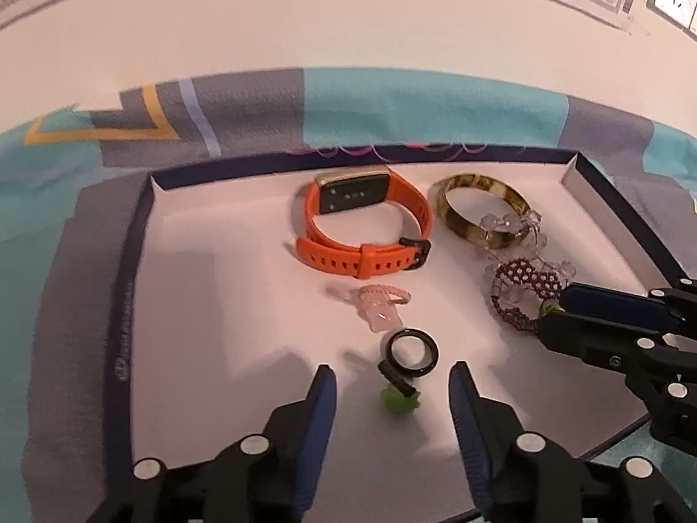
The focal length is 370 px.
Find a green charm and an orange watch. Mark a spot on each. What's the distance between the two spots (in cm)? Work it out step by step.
Green charm: at (392, 398), depth ≈ 13.4 cm
Orange watch: at (352, 188), depth ≈ 19.3 cm
Offset in the image plane ≈ 9.5 cm
Depth offset = 19.3 - 13.4 = 5.9 cm
Straight-line distance = sqrt(offset in the image plane^2 + depth offset^2) = sqrt(9.5^2 + 5.9^2) = 11.2 cm
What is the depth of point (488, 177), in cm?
23.5
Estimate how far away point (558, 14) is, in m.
0.248
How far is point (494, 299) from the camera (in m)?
0.176
